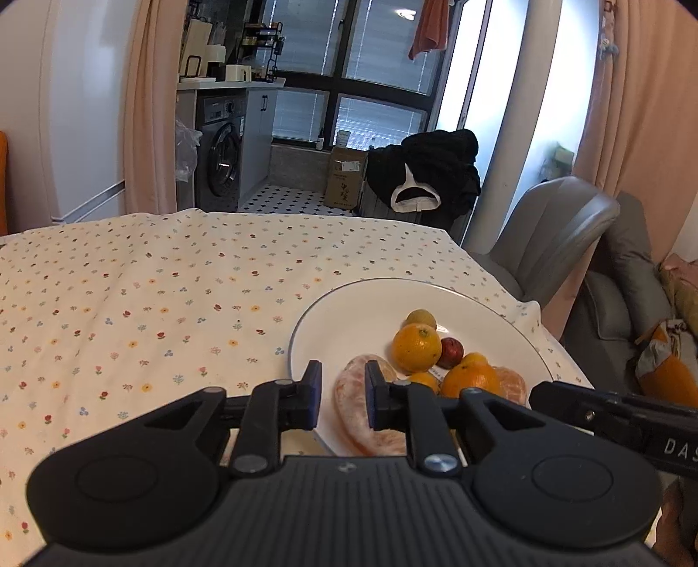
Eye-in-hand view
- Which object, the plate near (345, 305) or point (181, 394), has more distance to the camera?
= plate near (345, 305)
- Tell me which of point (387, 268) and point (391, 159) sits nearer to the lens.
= point (387, 268)
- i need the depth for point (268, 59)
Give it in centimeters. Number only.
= 205.0
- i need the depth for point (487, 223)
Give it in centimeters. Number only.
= 119.6
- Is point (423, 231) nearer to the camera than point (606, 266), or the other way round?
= point (423, 231)
